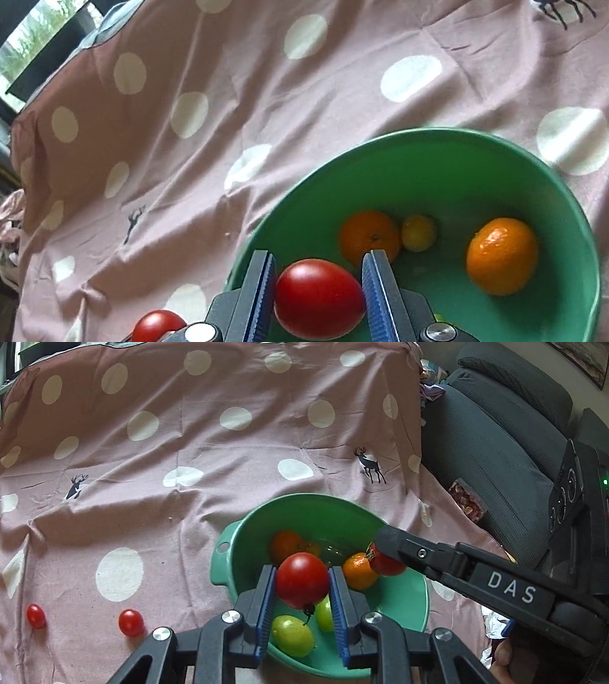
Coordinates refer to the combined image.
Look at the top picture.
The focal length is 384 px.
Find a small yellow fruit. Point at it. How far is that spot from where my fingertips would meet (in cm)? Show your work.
Where the fingertips would meet: pixel (323, 268), depth ≈ 12.9 cm
Small yellow fruit: pixel (419, 232), depth ≈ 25.0 cm
Forward = object depth − fingertip depth = 25.0 − 12.9 = 12.1 cm
Right of the fingertips ≈ 6.6 cm
Down from the fingertips ≈ 1.0 cm
Distance = √(forward² + right² + down²) = √(12.1² + 6.6² + 1.0²) = 13.8 cm
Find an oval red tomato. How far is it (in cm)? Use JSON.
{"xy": [319, 299], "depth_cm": 11.4}
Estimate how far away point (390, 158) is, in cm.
24.5
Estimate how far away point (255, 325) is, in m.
0.09
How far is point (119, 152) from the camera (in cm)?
60.7
